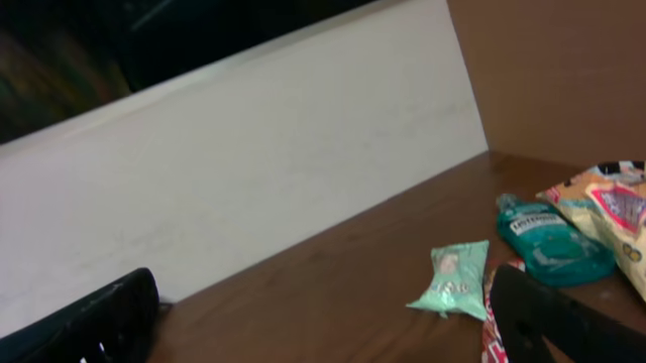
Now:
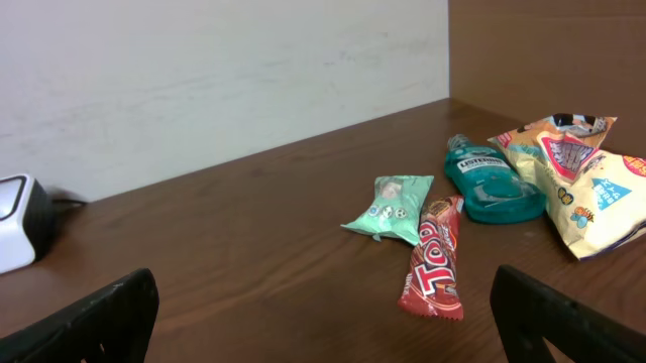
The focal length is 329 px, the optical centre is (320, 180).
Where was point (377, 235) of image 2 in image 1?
[443, 312]
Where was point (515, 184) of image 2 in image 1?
[575, 242]
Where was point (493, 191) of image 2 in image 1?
[552, 252]
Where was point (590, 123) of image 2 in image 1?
[641, 168]
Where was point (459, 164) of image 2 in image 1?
[512, 226]
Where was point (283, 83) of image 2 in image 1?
[328, 169]
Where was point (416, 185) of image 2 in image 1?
[472, 254]
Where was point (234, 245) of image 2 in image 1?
[309, 335]
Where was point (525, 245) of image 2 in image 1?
[603, 308]
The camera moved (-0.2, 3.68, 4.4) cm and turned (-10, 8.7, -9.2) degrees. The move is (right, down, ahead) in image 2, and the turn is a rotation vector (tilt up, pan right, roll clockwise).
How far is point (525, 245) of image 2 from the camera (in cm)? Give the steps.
In image 1: (603, 308)
Lens distortion: small
Without the rotation = (603, 308) rotated by (10, -8.7, 9.2) degrees = (498, 269)
Parallax in x = 498 - 525 = -27 px
Pixels from centre = 498 - 320 = 178 px
Depth = (focal length * move right - pixels from centre * move ahead) / parallax = (329 * (-0.2) - 178 * 4.4) / (-27) = (-65.8 - 783.2) / (-27) = -849 / (-27) = 31.4 cm
